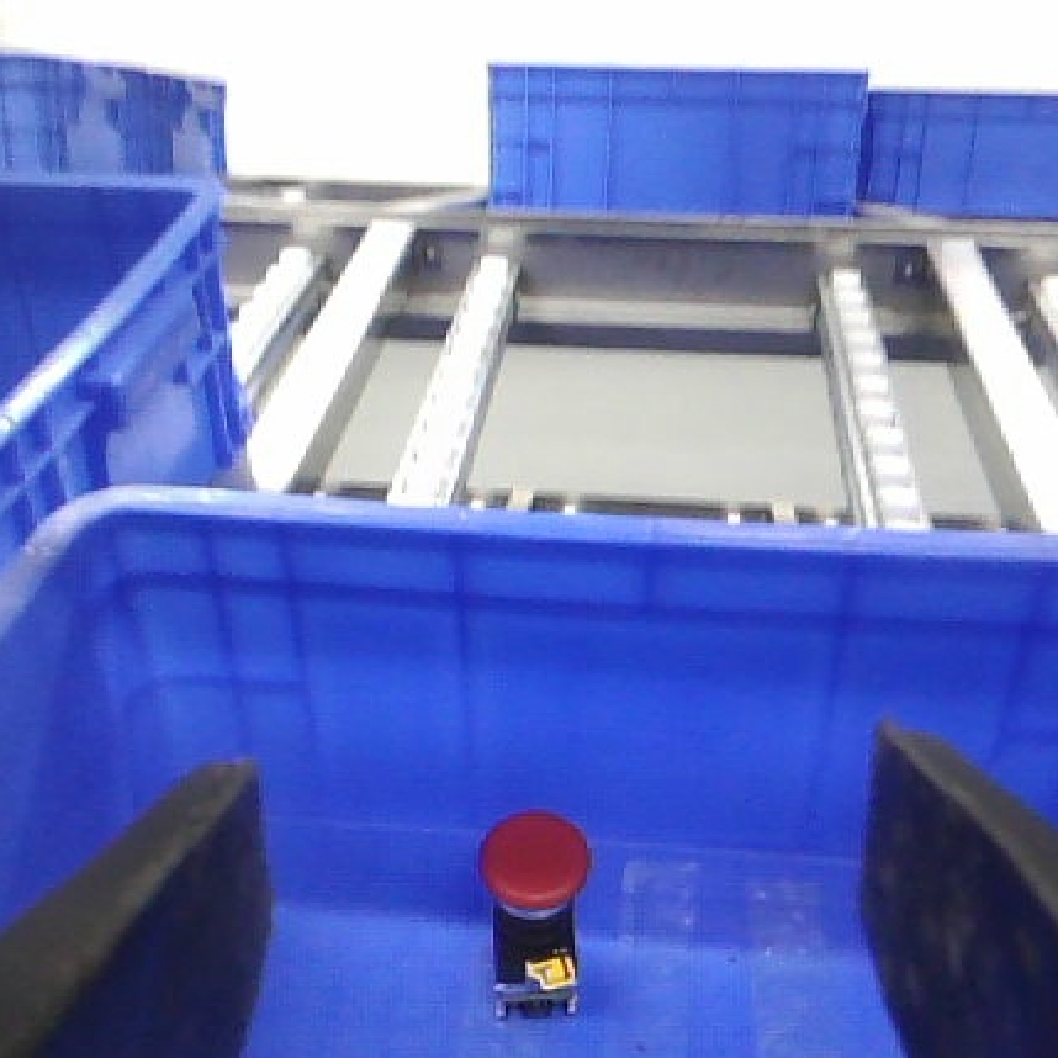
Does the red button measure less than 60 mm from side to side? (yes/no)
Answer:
Yes.
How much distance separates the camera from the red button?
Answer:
413 mm.
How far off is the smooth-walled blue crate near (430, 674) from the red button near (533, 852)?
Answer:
83 mm.
